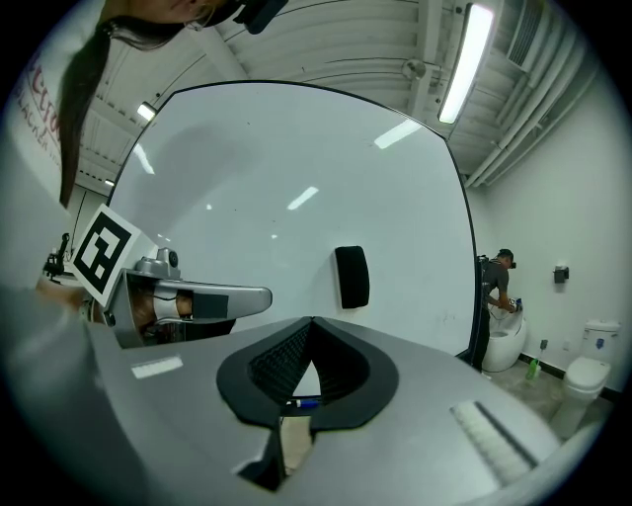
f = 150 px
**I'd like to know which is nearer the camera: pixel (374, 170) or pixel (232, 284).**
pixel (232, 284)

**What's the camera's distance to the eraser at (353, 278)?**
27.4 cm

**Which is farther away in this picture, pixel (221, 235) or pixel (390, 284)?**
pixel (390, 284)

